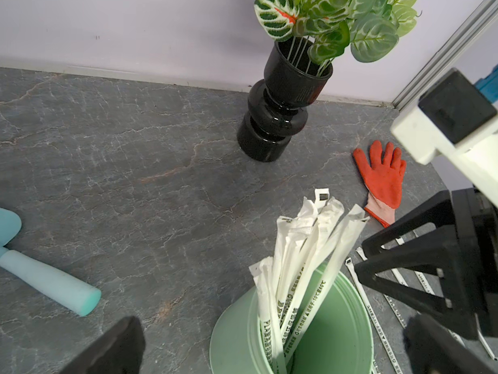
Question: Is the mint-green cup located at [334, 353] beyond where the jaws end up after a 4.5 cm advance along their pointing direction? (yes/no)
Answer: yes

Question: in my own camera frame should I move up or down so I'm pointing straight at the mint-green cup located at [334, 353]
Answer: down

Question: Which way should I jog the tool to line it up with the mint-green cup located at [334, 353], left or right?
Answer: right

